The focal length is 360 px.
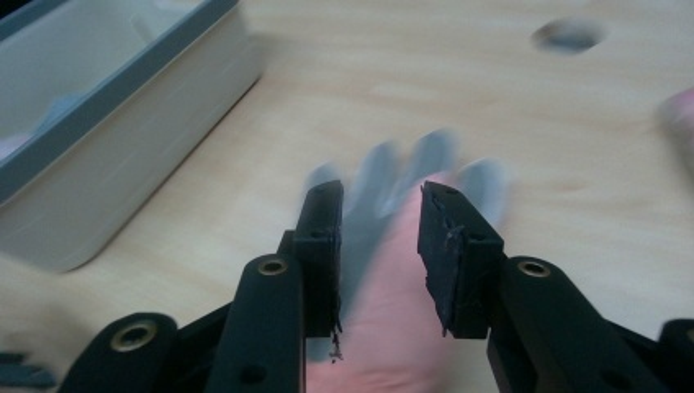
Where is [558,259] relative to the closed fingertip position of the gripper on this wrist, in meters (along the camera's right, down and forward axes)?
(0.108, 0.028, 0.082)

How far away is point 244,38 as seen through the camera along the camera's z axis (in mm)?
306

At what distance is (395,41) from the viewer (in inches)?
13.67

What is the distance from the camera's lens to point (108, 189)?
238 mm

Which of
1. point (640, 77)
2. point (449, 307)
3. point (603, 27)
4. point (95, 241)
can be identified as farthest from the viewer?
point (603, 27)

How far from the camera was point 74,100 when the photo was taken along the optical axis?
0.323 m

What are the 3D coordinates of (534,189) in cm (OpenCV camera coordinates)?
(11.8, -0.4, 22.3)

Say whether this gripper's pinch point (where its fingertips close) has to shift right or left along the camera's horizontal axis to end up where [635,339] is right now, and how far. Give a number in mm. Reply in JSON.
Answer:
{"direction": "right", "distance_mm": 42}

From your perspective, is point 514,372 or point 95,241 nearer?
point 514,372

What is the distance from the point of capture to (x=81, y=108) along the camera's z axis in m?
0.205

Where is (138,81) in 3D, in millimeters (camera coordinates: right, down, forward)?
(-135, -75, 229)

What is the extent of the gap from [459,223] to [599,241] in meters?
0.166

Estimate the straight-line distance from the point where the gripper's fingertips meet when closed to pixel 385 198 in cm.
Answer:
11.5

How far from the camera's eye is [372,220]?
0.702ft

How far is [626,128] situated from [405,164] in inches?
5.94

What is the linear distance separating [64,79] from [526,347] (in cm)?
44.8

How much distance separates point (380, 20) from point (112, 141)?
0.282m

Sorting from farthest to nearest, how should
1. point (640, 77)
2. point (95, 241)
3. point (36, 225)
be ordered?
1. point (640, 77)
2. point (95, 241)
3. point (36, 225)

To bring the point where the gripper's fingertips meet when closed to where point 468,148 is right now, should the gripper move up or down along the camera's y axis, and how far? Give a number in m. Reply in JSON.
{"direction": "up", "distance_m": 0.041}

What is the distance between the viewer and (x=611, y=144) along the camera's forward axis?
234 millimetres

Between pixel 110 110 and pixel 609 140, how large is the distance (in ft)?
1.062

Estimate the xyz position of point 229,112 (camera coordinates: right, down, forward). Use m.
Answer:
(-0.106, -0.076, 0.322)

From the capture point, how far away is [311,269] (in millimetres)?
76

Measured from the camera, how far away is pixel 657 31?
293 millimetres

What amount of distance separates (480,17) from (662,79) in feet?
0.528

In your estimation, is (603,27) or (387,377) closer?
(387,377)
